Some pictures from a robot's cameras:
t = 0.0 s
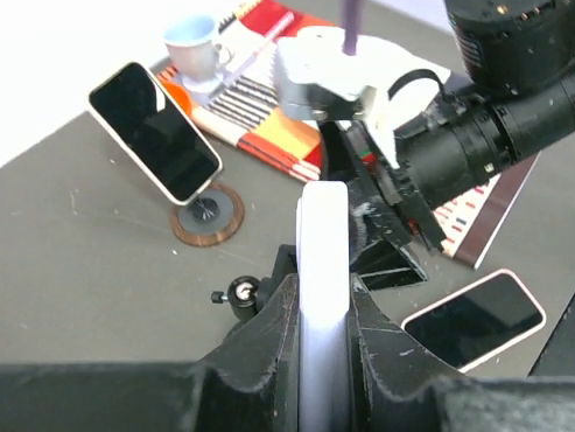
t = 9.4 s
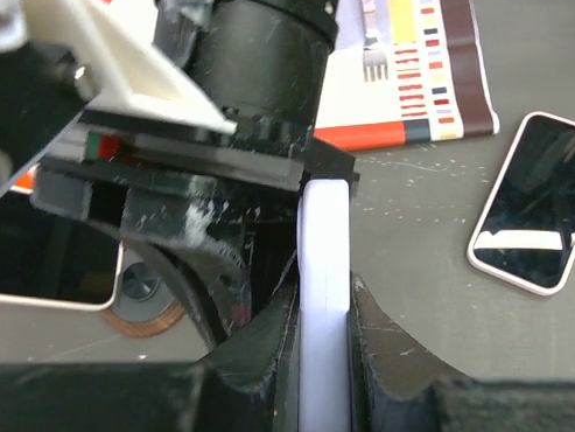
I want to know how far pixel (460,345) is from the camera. 13.3 in
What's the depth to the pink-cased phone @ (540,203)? 13.9 in
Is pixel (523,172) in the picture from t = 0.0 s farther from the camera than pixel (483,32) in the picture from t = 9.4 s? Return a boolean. true
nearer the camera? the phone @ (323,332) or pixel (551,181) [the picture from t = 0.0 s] the phone @ (323,332)
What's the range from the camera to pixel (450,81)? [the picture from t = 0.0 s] 27.5 in
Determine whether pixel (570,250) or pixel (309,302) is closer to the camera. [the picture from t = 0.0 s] pixel (309,302)
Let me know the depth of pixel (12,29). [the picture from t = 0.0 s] 24.5 in
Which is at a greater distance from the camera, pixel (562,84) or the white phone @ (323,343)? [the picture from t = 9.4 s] pixel (562,84)
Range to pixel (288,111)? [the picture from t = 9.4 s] 5.3 in
